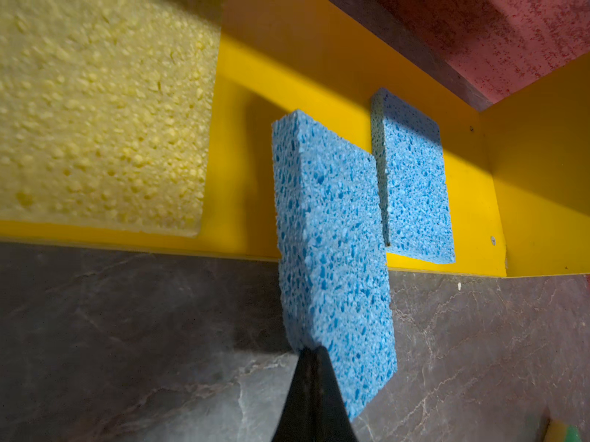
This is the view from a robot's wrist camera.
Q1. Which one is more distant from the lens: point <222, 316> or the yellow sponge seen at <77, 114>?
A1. point <222, 316>

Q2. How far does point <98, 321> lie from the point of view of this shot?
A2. approx. 0.104 metres

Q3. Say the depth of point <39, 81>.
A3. approx. 0.088 metres

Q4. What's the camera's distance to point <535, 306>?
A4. approx. 0.297 metres

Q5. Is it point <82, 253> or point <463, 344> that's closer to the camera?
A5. point <82, 253>

